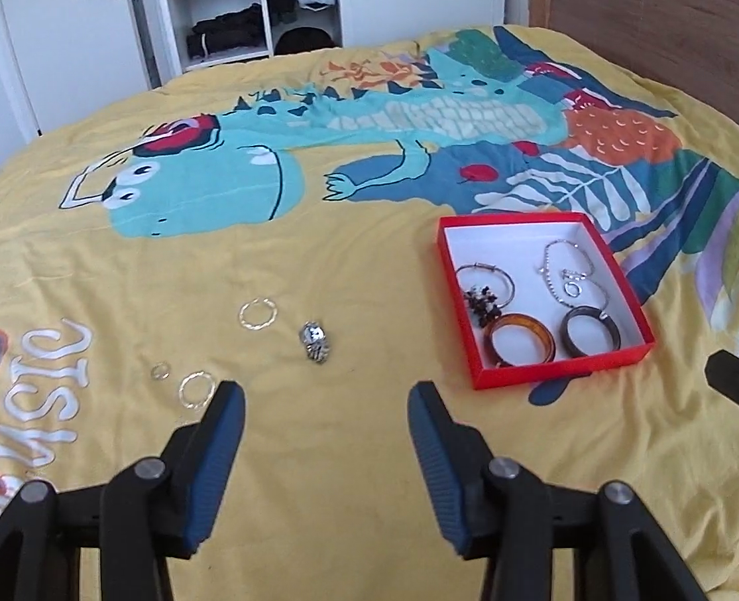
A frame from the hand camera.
- Estimate how far from the lens the watch at <315, 341> is. A rough figure will do.
- 40 centimeters
- Estimate how far from the lens the red box at <559, 371> is. A rough figure will do.
- 35 centimeters
- Estimate how far from the lens the white door at <55, 3> is. A rough figure will do.
- 112 centimeters
- Estimate how far from the lens the spot at pixel <83, 60> is. A rough figure will do.
- 140 centimeters
- Estimate how far from the lens the spot at pixel <77, 185> is. A rough figure will do.
- 63 centimeters
- Estimate how far from the lens the spot at pixel <436, 574> is. A rough figure will do.
- 25 centimeters
